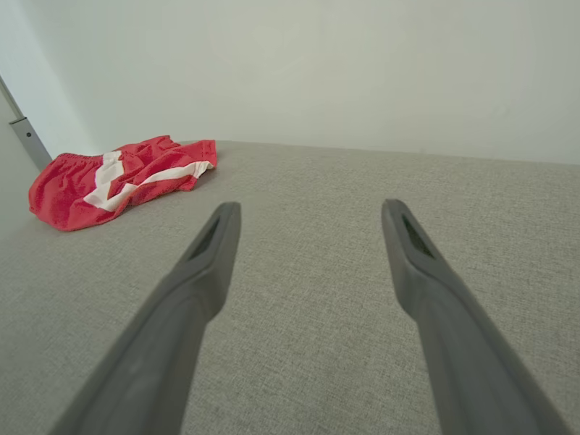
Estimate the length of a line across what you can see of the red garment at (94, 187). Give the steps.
True size ≈ 23.2 cm
Endpoints: (29, 199), (216, 165)
Apparent size = √((216 − 29)² + (199 − 165)²) = 190 px
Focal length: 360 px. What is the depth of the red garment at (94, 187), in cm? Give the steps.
Depth = focal length × true size ÷ apparent size = 360 × 23.2 ÷ 190 = 44.0 cm
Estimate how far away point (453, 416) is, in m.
0.060
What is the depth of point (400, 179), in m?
0.352
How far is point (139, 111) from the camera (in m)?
0.876
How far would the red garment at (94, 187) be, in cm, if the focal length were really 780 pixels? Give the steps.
Depth = focal length × true size ÷ apparent size = 780 × 23.2 ÷ 190 = 95.2 cm
